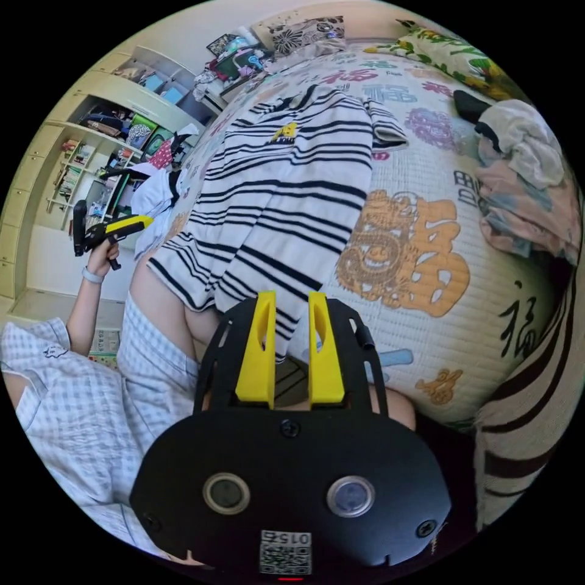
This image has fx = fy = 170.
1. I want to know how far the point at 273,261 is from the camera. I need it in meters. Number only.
0.284
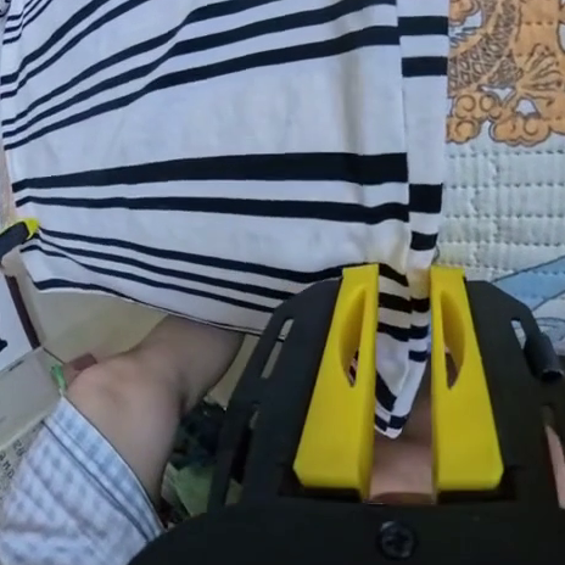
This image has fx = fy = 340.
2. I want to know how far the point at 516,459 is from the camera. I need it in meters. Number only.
0.050
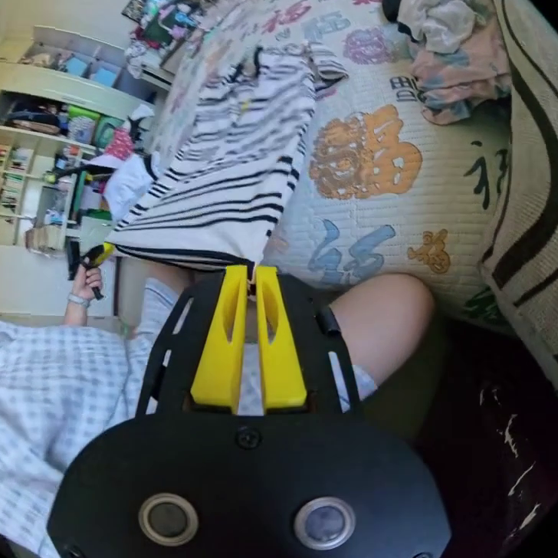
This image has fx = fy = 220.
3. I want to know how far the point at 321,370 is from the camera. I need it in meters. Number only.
0.069
